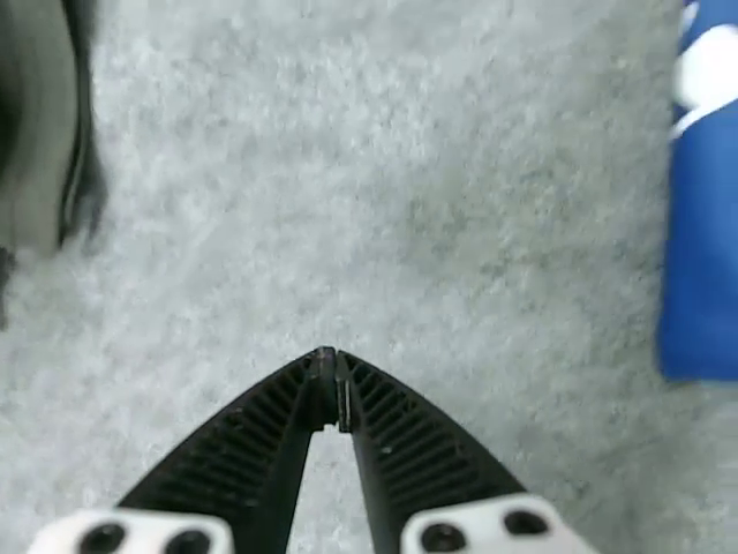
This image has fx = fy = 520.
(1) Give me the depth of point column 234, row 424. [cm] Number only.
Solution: 10.1
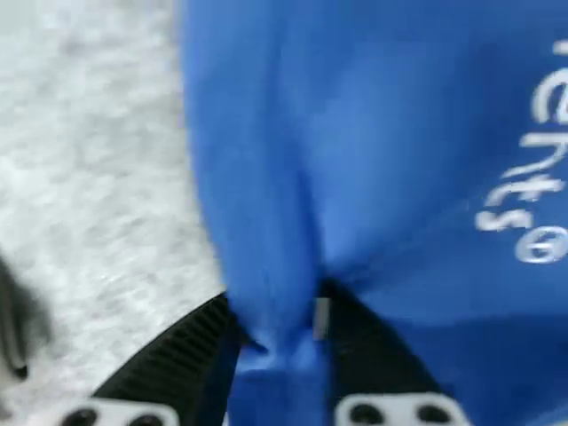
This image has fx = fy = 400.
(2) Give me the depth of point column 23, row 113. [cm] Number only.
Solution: 6.5
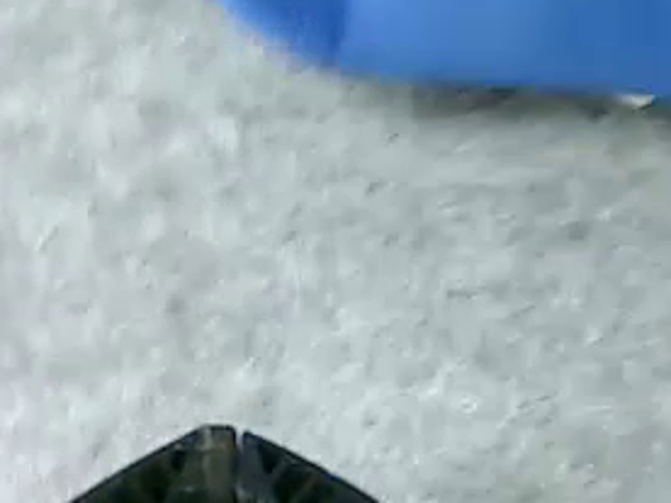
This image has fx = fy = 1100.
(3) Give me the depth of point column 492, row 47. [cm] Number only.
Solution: 16.2
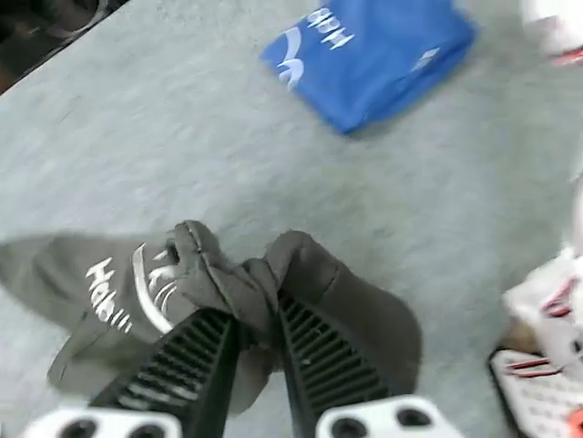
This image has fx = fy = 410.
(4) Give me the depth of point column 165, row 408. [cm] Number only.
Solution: 8.1
